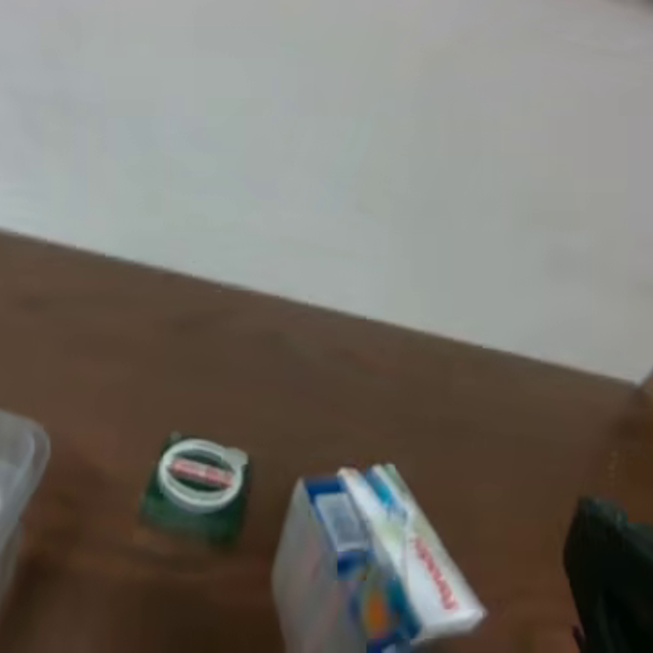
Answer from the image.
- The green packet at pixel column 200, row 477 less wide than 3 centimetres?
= No
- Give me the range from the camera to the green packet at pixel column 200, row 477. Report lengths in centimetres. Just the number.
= 38.8
